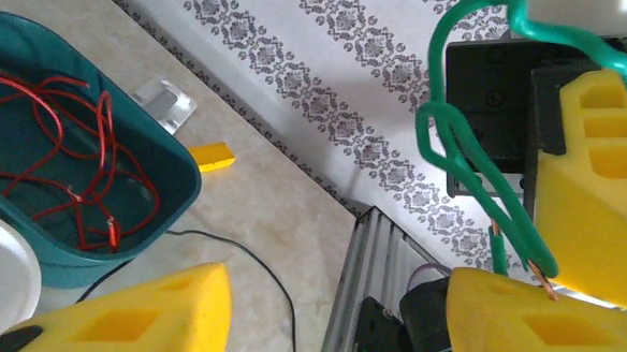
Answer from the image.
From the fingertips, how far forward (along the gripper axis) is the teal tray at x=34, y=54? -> 317 mm.
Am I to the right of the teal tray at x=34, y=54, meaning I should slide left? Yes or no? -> Yes.
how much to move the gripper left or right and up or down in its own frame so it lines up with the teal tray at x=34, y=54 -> Left 289 mm; down 35 mm.
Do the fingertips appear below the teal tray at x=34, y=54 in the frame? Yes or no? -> Yes.
